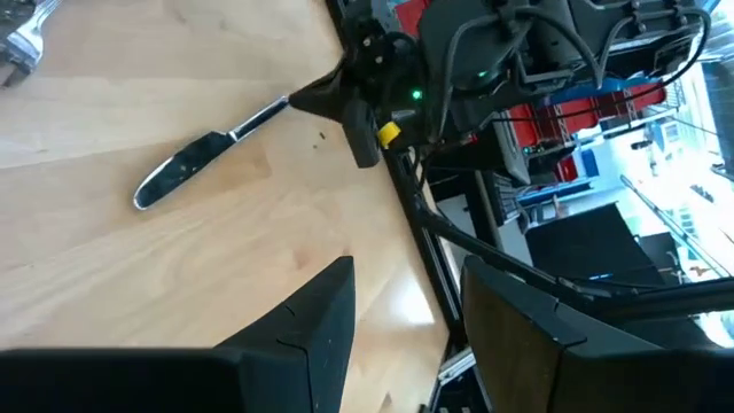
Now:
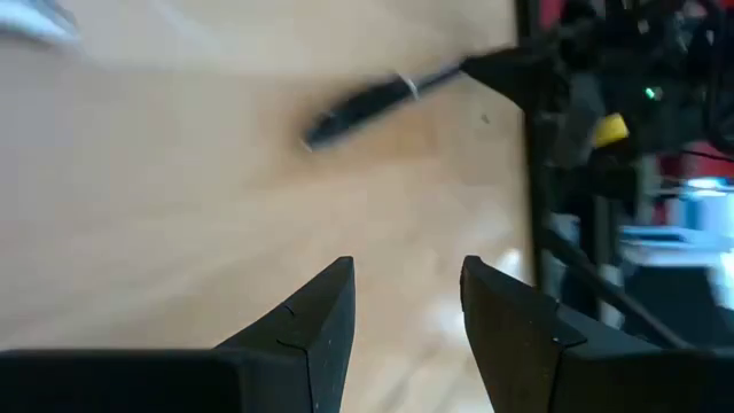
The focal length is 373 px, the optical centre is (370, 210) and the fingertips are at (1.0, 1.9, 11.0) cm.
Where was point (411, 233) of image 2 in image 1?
[258, 241]
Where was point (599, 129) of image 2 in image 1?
[378, 136]
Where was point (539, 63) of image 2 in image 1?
[333, 92]
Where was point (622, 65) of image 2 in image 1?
[382, 83]
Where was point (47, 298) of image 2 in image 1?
out of view
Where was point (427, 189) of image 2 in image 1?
[269, 205]
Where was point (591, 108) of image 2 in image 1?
[358, 127]
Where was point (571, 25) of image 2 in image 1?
[352, 57]
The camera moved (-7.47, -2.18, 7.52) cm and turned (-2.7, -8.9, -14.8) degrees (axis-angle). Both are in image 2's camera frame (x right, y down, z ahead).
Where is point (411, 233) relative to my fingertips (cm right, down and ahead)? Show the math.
Match in image 1: (258, 241)
Lens distortion: small
Corrected for the turn = (258, 241) rotated by (2.7, 8.9, 14.8) degrees = (317, 201)
Parallax in x = 317 − 411 = -94 px
Pixels from centre = 317 − 370 = -53 px
Depth = (focal length × move right − pixels from centre × move ahead) ÷ parallax = (373 × (-7.47) − (-53) × 7.52) ÷ (-94) = (-2786.31 − (-398.56)) ÷ (-94) = -2387.75 ÷ (-94) = 25.4 cm
Right of the camera = (x − centre x) × depth ÷ focal length = (411 − 370) × 25.4 ÷ 373 = 2.8 cm
Down from the camera = (y − centre y) × depth ÷ focal length = (233 − 210) × 25.4 ÷ 373 = 1.6 cm
Offset = (right, down, depth) − fingertips = (2.8, 1.6, 25.4) − (1.0, 1.9, 11.0) = (1.8, -0.3, 14.4) cm
Is that point where the fingertips would close? no
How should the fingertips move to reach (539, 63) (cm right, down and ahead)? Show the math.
Match in image 1: (333, 92)
Lens distortion: small
Corrected for the turn = (333, 92) rotated by (2.7, 8.9, 14.8) degrees = (425, 74)
Parallax in x = 425 − 539 = -114 px
Pixels from centre = 425 − 370 = 55 px
Depth = (focal length × move right − pixels from centre × move ahead) ÷ parallax = (373 × (-7.47) − 55 × 7.52) ÷ (-114) = (-2786.31 − 413.6) ÷ (-114) = -3199.91 ÷ (-114) = 28.1 cm
Right of the camera ≈ 12.9 cm
Down from the camera ≈ -11.1 cm
Offset = (right, down, depth) − fingertips = (12.9, -11.1, 28.1) − (1.0, 1.9, 11.0) = (11.9, -13.0, 17.1) cm
Is that point where the fingertips would close? no
